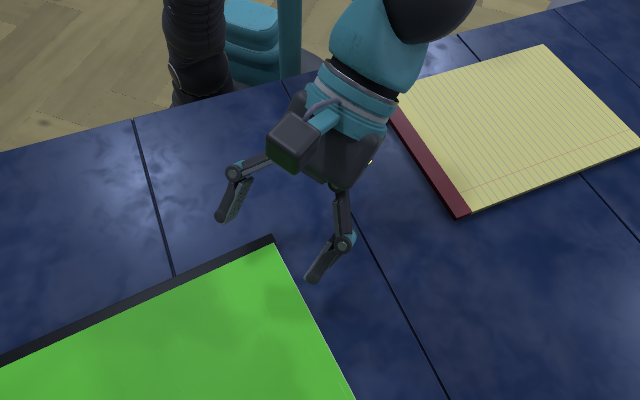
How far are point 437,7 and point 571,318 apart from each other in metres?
0.35

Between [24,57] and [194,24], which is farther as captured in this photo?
[24,57]

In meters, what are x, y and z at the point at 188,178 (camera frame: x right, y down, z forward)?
(-0.156, -0.025, 0.498)

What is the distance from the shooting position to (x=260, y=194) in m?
0.49

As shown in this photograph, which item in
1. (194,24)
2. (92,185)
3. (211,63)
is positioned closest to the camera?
(92,185)

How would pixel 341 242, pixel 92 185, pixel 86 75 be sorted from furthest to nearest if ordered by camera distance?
pixel 86 75 → pixel 92 185 → pixel 341 242

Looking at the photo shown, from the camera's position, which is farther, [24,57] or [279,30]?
[24,57]

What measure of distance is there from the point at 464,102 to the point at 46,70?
1.65 metres

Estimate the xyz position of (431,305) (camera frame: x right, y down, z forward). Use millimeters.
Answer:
(115, 109, 433)

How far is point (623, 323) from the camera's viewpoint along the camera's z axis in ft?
1.42

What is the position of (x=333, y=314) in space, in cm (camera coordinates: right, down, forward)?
(1.4, 11.5, 42.3)

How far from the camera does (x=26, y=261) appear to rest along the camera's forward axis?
435mm

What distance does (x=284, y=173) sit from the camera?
0.51 meters

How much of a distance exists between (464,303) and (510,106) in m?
0.29

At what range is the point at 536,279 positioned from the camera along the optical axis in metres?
0.45

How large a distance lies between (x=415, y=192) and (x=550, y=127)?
0.714ft

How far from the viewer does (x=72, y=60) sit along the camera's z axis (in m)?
1.64

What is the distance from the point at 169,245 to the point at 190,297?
2.79 inches

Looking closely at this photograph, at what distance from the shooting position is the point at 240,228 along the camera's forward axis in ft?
1.53

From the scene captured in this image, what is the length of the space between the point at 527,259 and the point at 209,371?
352mm

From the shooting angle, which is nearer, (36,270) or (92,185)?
(36,270)

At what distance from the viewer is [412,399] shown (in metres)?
0.39

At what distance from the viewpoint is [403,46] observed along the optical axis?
0.936 ft
